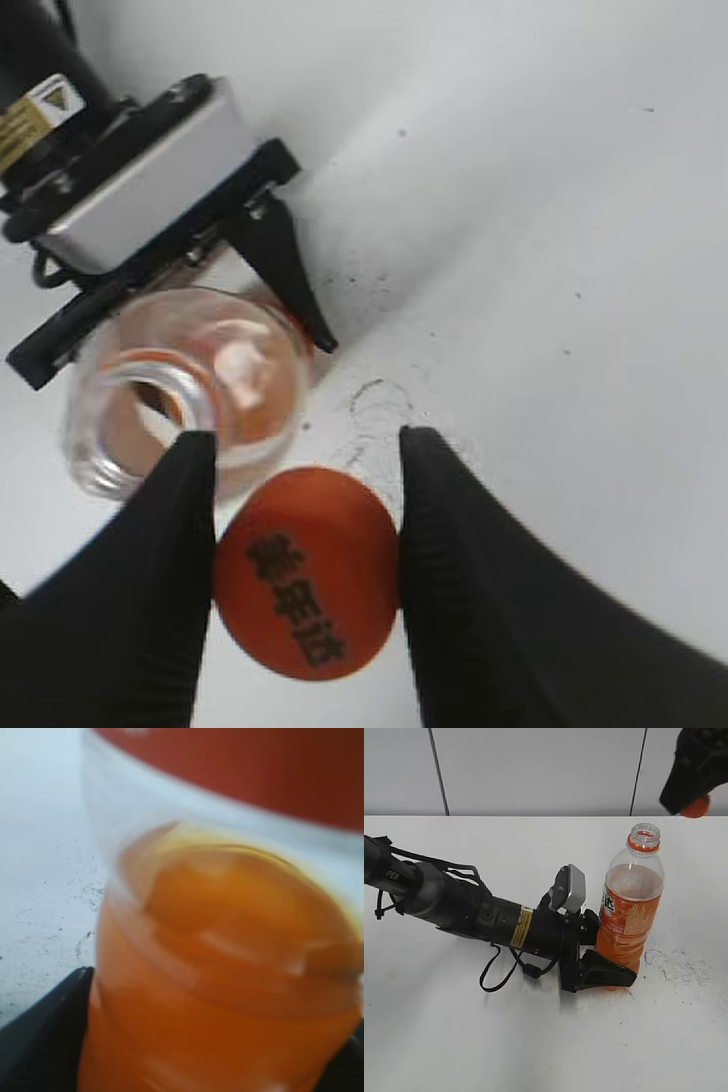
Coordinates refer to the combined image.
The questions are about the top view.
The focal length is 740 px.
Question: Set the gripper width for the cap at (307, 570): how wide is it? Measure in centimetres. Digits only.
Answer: 2.7

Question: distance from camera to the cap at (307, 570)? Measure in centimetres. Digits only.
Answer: 10.4

